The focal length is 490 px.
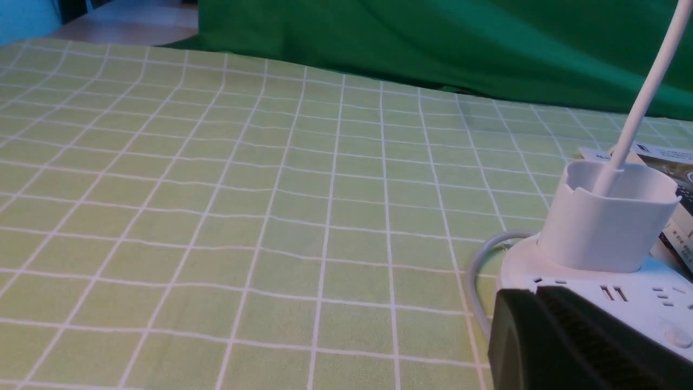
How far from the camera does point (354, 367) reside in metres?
0.28

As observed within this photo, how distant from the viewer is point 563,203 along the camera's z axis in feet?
1.01

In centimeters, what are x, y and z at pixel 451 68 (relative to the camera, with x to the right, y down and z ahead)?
(13.2, -17.0, 62.9)

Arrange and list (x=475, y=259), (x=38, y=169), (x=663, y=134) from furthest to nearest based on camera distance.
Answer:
(x=663, y=134) > (x=38, y=169) > (x=475, y=259)

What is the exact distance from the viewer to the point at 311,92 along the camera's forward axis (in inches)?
23.73

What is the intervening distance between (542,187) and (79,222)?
1.300ft

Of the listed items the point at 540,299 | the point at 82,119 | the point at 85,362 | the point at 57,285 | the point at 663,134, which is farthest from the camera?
the point at 663,134

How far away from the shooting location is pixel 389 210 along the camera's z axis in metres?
0.41

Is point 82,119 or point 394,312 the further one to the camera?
point 82,119

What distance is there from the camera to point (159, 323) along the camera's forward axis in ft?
0.96

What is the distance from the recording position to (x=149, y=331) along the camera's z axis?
0.948 ft

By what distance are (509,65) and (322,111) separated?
0.806 feet

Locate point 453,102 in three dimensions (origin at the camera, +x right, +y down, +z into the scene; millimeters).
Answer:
(132, -123, 613)

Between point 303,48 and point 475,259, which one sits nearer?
point 475,259

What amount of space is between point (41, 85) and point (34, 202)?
238mm

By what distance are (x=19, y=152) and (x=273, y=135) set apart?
0.749 ft

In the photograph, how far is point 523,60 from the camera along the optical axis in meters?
0.61

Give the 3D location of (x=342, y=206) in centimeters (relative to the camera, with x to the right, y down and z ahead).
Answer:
(-0.5, 0.5, 41.2)

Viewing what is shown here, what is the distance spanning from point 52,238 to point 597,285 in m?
0.37

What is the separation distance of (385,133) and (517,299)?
1.420 ft

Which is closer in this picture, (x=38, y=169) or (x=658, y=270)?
(x=658, y=270)

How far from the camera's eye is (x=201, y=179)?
0.43 metres

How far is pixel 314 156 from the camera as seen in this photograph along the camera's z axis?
18.78 inches
